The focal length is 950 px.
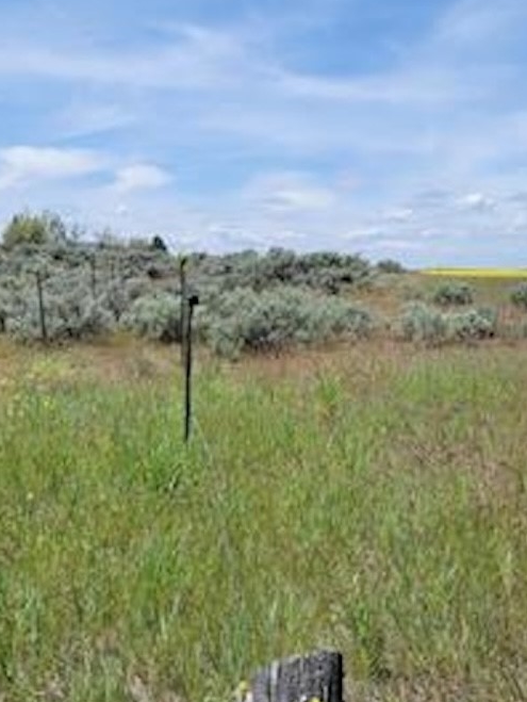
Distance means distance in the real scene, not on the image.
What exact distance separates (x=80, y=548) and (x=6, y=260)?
28.4m

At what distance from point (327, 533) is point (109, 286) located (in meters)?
18.6

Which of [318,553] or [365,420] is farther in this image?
[365,420]

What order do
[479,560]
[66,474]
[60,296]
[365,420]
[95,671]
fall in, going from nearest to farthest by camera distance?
[95,671] → [479,560] → [66,474] → [365,420] → [60,296]

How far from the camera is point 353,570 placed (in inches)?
211

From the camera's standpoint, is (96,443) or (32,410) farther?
(32,410)

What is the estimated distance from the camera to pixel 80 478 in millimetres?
7096

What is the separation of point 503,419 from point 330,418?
5.48ft

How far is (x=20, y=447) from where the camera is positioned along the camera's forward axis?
7.90 m

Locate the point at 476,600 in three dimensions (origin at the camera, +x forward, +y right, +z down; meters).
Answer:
(4.94, 1.08, 1.25)

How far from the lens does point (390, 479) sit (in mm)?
7124

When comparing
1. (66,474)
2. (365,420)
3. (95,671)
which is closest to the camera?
(95,671)

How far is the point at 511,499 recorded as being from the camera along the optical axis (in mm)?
6549

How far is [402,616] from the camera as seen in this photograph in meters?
4.77

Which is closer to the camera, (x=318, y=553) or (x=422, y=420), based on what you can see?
(x=318, y=553)

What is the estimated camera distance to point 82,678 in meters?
4.15

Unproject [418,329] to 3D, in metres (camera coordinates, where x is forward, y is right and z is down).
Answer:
(20.26, 3.30, -0.46)

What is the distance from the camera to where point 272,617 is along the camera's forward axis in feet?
15.0

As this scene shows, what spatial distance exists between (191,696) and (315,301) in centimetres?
1873

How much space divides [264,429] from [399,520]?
2.72 meters

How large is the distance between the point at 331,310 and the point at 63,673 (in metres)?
16.9

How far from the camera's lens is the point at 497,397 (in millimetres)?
10379

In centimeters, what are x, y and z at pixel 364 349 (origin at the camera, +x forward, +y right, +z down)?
(1634, 173, -3)
